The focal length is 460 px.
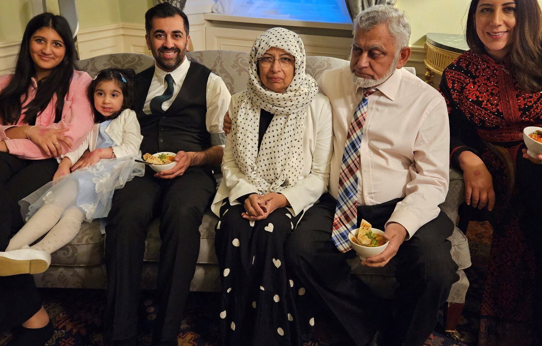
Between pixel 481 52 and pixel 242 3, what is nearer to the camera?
pixel 481 52

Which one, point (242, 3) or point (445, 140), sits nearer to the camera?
point (445, 140)

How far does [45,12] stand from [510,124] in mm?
2138

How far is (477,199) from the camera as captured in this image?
1754 millimetres

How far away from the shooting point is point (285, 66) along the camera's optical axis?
169 cm

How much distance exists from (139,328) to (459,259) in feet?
4.17

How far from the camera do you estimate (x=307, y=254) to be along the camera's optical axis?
1.60 meters

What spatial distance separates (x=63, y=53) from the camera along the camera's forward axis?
2.10 m

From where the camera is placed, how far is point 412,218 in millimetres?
1586

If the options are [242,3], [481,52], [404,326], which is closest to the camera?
[404,326]

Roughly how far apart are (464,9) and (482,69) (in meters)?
1.37

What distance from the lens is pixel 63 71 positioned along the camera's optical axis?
6.88ft

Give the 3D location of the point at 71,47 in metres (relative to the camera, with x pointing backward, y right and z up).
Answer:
(-2.12, -0.92, 0.58)

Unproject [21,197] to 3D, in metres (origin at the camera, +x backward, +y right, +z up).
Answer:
(-1.79, -0.98, -0.09)

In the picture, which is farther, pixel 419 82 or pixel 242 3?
pixel 242 3

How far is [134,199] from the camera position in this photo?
175 centimetres

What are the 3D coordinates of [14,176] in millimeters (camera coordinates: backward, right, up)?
(-1868, -1049, -15)

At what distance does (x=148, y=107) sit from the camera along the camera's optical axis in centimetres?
214

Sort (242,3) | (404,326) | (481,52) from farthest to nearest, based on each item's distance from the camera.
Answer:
(242,3), (481,52), (404,326)

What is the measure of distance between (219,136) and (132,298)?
2.74 feet

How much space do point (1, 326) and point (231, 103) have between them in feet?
3.87

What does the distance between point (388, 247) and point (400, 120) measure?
1.64ft

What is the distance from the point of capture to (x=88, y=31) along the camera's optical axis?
3438 mm
